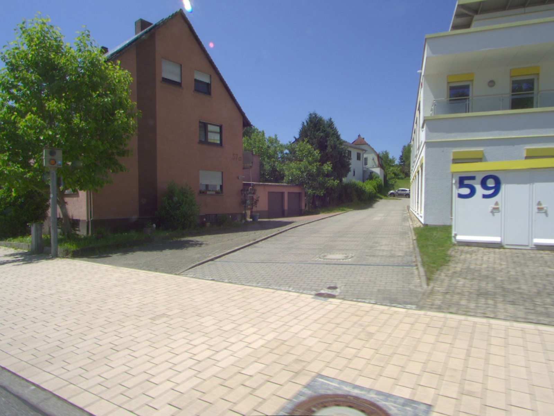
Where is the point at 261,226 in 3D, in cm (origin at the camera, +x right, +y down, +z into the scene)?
(-88, 102, 1950)

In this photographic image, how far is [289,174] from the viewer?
31.2 metres

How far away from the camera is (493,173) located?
8.43 metres

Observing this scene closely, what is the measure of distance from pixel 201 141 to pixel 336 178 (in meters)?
19.7

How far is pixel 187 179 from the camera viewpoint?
1891 cm

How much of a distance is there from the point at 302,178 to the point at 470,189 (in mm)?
23991

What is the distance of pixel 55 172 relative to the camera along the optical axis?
1073 cm

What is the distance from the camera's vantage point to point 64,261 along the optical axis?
9.94 metres

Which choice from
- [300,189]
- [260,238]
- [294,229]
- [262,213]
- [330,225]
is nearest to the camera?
[260,238]

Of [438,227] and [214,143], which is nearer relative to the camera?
[438,227]

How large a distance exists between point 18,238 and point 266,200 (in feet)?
56.4

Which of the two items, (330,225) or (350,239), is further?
(330,225)

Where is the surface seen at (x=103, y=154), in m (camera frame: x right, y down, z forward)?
(-6.66, -1.95, 13.31)

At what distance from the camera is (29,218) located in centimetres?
1576

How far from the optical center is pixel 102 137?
12670 mm

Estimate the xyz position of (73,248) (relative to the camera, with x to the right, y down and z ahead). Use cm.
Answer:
(-639, 124, 1091)

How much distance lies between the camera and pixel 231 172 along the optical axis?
2132 centimetres

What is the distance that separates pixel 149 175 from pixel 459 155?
557 inches

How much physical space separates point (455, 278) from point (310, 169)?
25.6 m

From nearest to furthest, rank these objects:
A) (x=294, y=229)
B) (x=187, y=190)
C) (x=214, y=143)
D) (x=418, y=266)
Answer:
1. (x=418, y=266)
2. (x=294, y=229)
3. (x=187, y=190)
4. (x=214, y=143)

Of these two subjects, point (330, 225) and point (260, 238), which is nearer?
point (260, 238)

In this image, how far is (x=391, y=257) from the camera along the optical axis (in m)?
8.42

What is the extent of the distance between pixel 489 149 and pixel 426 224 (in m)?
3.61
